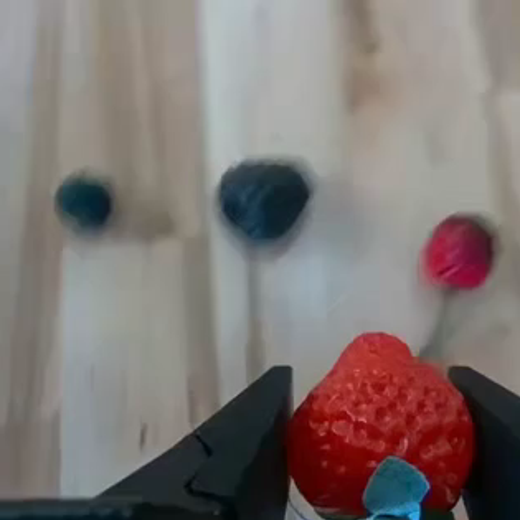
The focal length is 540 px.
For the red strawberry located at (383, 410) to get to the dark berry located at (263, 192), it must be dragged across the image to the left.
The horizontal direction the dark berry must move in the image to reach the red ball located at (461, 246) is right.
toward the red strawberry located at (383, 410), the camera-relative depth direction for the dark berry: closer
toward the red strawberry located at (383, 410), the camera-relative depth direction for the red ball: closer
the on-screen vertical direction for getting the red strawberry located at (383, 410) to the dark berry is up
